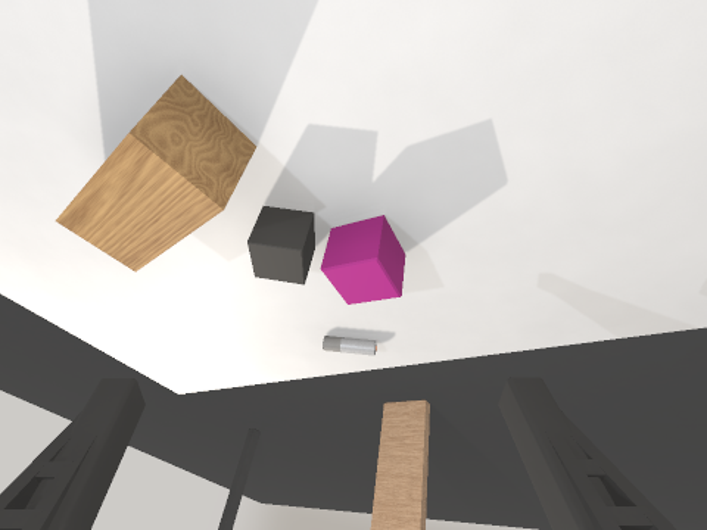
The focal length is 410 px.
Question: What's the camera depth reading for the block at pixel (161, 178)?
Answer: Approximately 0.196 m.

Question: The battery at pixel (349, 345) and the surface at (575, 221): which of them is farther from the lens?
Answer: The battery at pixel (349, 345).

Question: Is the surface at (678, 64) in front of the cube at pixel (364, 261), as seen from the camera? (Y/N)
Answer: Y.

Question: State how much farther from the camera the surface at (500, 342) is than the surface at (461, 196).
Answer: Approximately 0.113 m.

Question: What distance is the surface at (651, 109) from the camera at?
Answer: Approximately 0.198 m.

